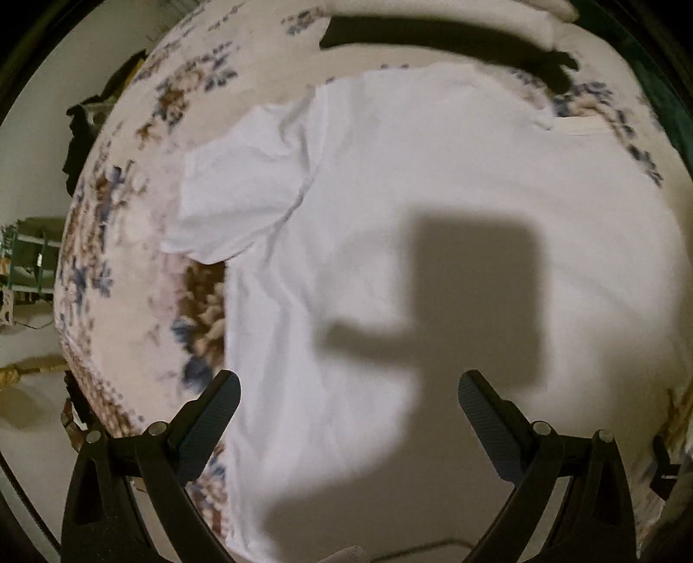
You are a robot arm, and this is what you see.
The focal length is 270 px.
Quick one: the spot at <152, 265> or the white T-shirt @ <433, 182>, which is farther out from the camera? The spot at <152, 265>.
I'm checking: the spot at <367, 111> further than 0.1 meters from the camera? Yes.
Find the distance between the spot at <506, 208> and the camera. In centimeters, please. 14.7 centimeters.
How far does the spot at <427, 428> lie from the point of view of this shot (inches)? 6.0 inches.
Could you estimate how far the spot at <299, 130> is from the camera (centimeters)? 17.5 centimeters.
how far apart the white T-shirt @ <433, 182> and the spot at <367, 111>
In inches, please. 3.1 inches.
